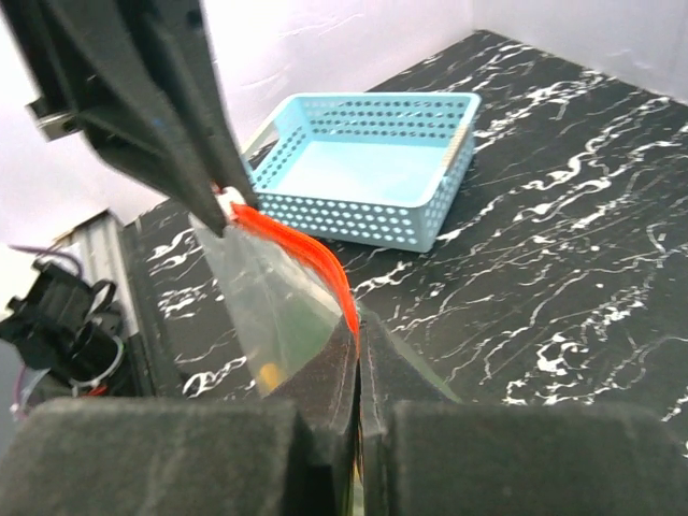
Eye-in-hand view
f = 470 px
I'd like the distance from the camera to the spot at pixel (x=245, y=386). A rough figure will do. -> around 49 cm
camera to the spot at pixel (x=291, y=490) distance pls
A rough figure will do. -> around 4 cm
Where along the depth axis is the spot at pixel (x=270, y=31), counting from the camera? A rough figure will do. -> around 73 cm
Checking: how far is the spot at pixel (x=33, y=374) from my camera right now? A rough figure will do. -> around 59 cm
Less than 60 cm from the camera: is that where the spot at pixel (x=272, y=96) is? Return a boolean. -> false
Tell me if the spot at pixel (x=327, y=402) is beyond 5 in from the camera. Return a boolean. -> false
